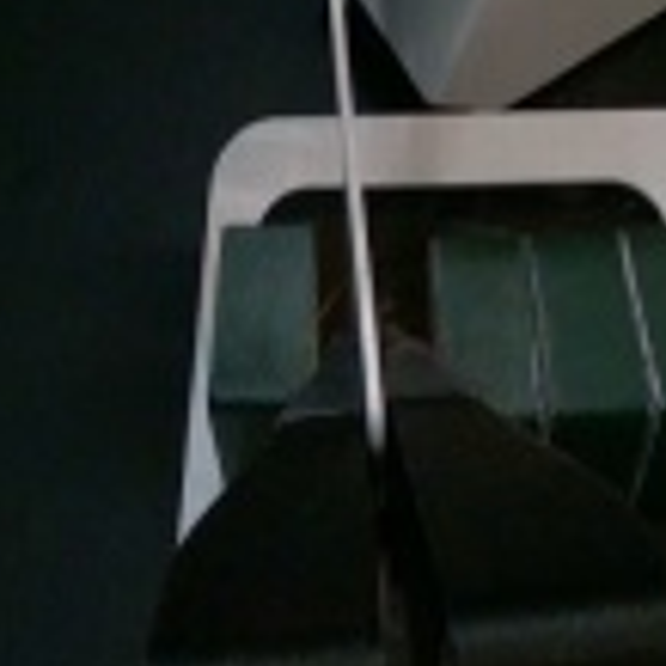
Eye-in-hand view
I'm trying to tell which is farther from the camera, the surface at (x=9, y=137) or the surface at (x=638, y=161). The surface at (x=9, y=137)
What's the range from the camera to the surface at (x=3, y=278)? ~31.4 cm
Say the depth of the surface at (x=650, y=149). ~28.4 cm
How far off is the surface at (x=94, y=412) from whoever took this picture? ~28.8 cm
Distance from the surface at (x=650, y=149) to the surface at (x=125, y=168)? ~17.5 cm
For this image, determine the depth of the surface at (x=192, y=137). ~33.4 cm
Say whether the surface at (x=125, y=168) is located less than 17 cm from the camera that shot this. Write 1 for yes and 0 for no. 0
